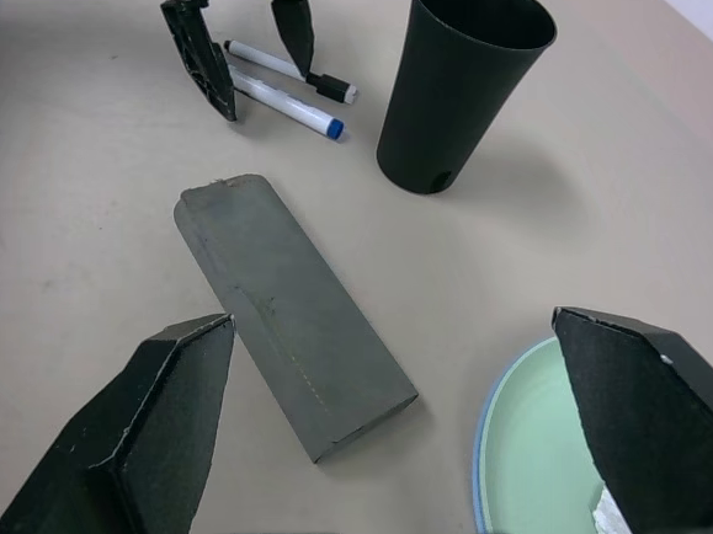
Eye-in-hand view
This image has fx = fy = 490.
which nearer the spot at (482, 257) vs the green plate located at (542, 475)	The green plate located at (542, 475).
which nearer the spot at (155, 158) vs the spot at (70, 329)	The spot at (70, 329).
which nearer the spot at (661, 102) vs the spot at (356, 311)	The spot at (356, 311).
